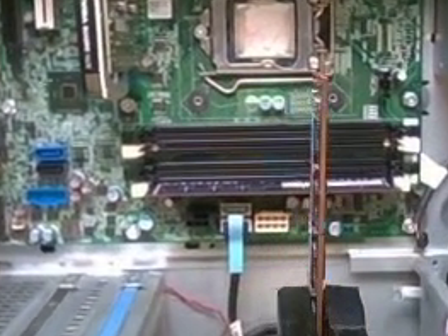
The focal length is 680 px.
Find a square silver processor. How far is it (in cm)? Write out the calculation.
Pixel: (261, 24)
Endpoints: (210, 31), (312, 31)
Size in pixels = 312 - 210 = 102 px
True size: about 5.6 cm
Depth = focal length * true size / size in pixels = 680 * 5.6 / 102 = 37.3 cm
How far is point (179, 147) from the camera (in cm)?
37.3
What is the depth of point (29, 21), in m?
0.36
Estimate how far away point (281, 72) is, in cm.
37.1
